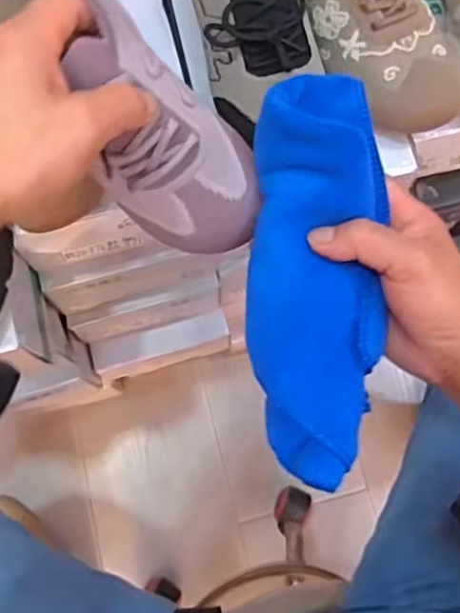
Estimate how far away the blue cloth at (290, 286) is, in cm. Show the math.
Opposite edges: (323, 75), (316, 490)
Actual size ≈ 22.6 cm
Size in pixels = √((323 - 316)² + (490 - 75)²) = 415 px
Focal length ≈ 650 px
Distance = focal length × actual size / size in pixels = 650 × 22.6 / 415 = 35.4 cm
